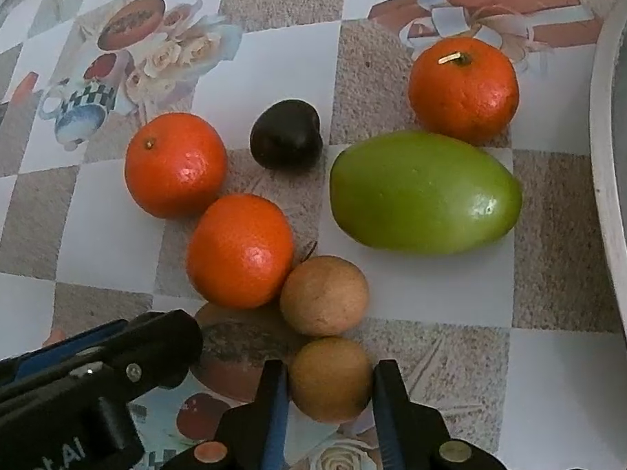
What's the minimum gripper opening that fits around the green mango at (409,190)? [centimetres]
3.4 cm
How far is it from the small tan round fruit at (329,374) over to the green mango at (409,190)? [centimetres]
5.5 cm
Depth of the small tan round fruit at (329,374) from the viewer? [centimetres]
11.6 cm
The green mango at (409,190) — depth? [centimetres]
11.2 cm
